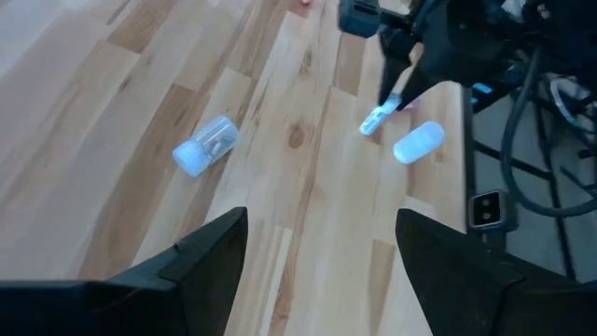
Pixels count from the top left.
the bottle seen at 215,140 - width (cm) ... 3.2
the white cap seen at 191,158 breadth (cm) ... 3.1
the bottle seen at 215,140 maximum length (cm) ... 6.8
